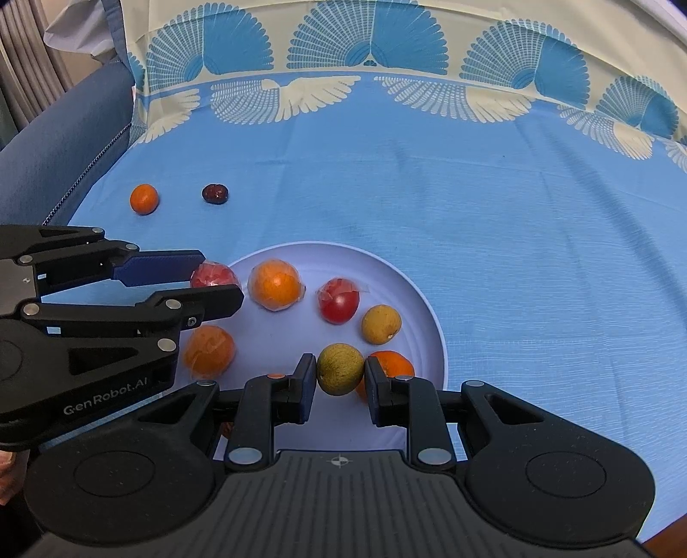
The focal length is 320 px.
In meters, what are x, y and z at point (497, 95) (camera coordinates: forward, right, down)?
(0.419, 0.260, -0.321)

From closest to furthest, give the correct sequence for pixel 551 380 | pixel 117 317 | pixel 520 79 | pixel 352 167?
pixel 117 317 < pixel 551 380 < pixel 352 167 < pixel 520 79

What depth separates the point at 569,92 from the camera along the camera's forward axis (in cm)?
40.4

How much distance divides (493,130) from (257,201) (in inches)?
12.79

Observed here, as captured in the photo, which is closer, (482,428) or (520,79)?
(482,428)

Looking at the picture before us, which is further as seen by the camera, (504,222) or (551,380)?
(504,222)

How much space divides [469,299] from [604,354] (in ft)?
0.43

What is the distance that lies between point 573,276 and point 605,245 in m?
0.07

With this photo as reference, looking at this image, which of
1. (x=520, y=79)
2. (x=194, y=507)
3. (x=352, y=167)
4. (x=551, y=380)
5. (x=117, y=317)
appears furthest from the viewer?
(x=520, y=79)

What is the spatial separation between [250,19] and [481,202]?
1.603 ft

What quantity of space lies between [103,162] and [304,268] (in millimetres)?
464

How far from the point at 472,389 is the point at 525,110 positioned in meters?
0.51

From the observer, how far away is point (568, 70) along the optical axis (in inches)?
14.67

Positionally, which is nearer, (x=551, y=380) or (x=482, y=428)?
(x=482, y=428)

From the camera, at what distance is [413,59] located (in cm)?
43.3

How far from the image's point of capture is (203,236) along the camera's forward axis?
0.31 meters

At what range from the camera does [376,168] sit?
1.106ft

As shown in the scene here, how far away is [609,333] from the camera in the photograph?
20.2cm

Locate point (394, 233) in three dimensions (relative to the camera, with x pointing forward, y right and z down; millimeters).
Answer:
(283, 48, -48)

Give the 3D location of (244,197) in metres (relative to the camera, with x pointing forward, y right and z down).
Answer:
(0.337, -0.107, -0.100)

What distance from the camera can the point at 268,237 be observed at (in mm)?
300

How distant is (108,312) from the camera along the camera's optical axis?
0.10 meters

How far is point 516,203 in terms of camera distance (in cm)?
29.2
